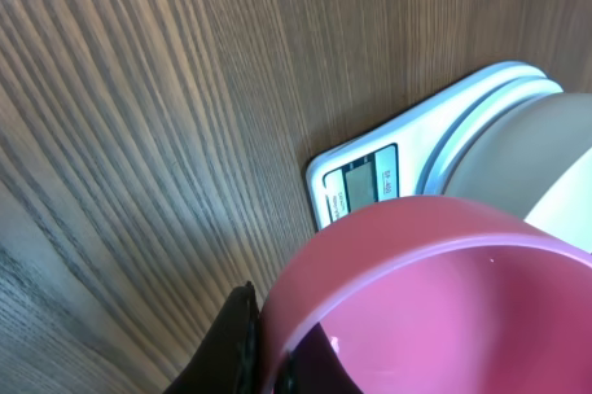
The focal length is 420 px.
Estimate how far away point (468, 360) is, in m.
0.102
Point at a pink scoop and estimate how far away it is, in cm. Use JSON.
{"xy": [464, 305], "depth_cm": 9.9}
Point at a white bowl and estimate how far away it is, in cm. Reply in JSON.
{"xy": [561, 165], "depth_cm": 22.3}
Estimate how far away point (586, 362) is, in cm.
8.4
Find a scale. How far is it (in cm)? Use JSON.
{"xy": [394, 162], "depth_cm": 28.4}
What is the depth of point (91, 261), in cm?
24.1
